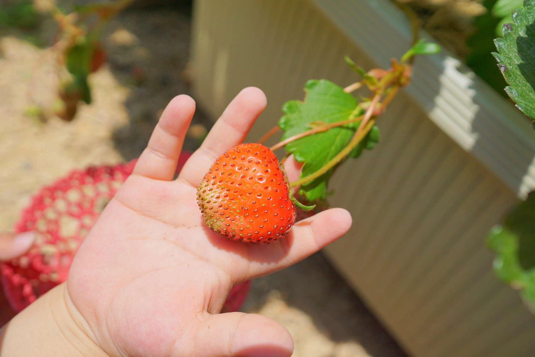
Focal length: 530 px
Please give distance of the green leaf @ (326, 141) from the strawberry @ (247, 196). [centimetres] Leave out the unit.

3.3

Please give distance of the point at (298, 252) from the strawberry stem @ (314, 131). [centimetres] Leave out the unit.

3.7

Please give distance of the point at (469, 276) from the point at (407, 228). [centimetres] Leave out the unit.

3.1

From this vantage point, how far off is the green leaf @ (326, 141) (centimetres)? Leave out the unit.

16.3

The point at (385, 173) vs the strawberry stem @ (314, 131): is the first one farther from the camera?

yes

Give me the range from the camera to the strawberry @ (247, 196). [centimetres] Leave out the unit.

14.7

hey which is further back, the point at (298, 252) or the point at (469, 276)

point at (469, 276)

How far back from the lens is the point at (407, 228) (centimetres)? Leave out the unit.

21.9

